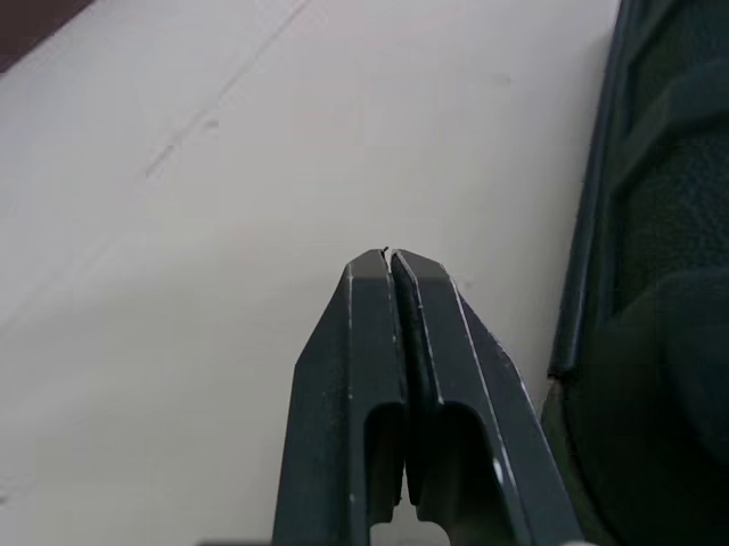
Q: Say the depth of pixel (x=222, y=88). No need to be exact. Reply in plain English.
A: The depth is 9in.
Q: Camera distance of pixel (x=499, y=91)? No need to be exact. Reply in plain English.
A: Roughly 8in.
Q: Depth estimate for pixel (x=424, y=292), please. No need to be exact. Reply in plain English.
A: Estimated at 3in.
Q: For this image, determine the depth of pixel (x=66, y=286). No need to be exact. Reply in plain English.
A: Roughly 6in from the viewpoint.
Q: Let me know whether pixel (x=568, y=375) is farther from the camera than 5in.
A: no
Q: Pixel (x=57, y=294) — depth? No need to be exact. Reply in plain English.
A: I'd estimate 6in.
